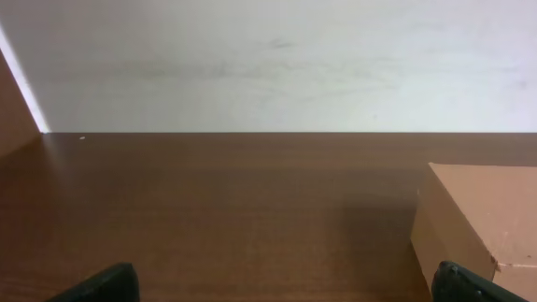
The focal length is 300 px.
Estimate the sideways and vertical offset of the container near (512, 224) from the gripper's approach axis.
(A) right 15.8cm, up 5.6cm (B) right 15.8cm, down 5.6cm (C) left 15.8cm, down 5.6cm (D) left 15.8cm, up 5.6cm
B
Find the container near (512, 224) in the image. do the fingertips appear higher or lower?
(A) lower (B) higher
A
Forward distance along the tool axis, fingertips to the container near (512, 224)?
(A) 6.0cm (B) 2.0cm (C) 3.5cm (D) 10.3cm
D
